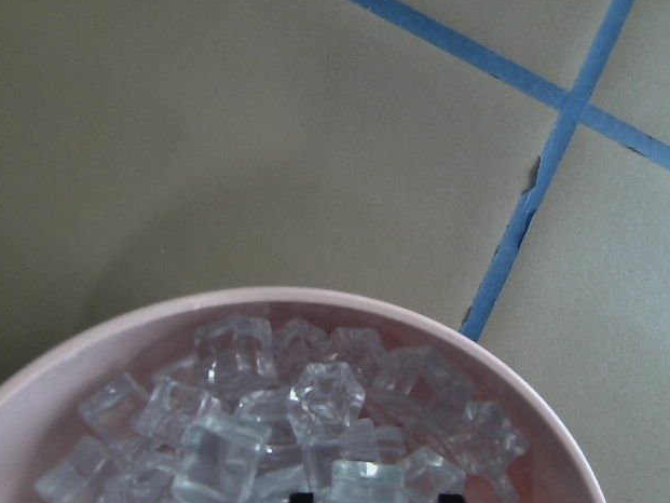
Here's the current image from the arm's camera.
Question: Quick check: how far is point (338,165) from point (588,116)? (Unit: cm)
Answer: 12.3

Question: distance camera point (588,116)
(Unit: cm)
Answer: 23.8

Question: From the camera, how far is point (254,204)? (Unit: cm)
Answer: 22.2

Question: Point (187,348) nearer to the lens than point (531,146)? True or false?
Answer: True.

Question: Tell me the distance from the viewpoint to point (424,173). (Unit: cm)
Answer: 23.0

